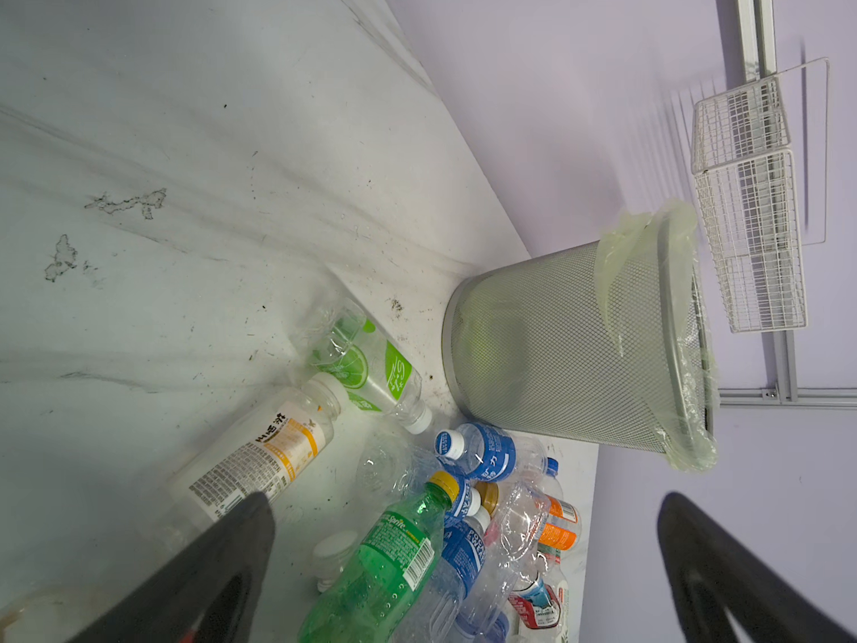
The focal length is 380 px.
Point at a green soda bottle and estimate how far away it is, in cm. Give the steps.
Location: (363, 606)
Endpoints: (358, 547), (420, 591)
Size in the image = sqrt((420 - 358)^2 + (591 - 547)^2) = 76 px
Actual size: about 5.8 cm
Distance = focal length * actual size / size in the image = 380 * 5.8 / 76 = 29.0 cm
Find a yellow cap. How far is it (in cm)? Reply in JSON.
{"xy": [439, 478], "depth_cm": 36.7}
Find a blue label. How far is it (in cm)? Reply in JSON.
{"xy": [499, 450], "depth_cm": 48.5}
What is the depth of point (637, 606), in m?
0.770
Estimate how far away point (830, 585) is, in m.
0.652
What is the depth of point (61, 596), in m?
0.221
